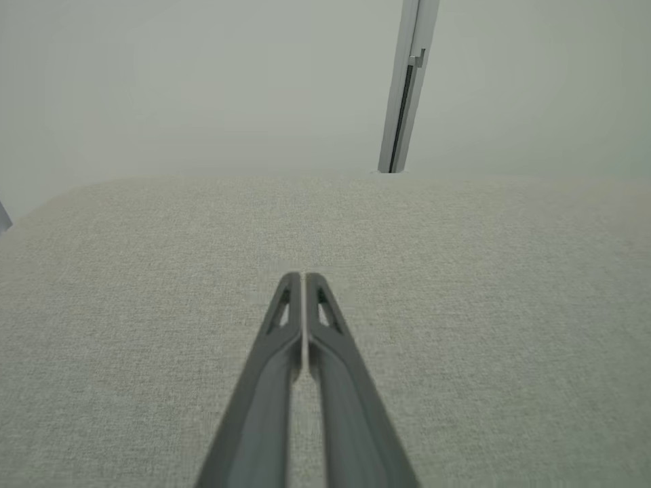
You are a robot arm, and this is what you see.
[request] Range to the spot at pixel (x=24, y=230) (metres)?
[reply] 0.352 metres.
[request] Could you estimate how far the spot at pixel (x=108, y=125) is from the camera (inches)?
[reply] 28.8 inches.
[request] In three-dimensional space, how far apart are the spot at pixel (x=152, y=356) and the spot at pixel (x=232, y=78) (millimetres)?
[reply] 658 millimetres.
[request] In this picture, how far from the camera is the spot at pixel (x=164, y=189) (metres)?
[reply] 0.433 metres.
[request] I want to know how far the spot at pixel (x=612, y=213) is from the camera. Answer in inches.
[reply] 15.9 inches.
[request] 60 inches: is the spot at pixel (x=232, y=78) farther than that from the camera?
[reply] Nope.
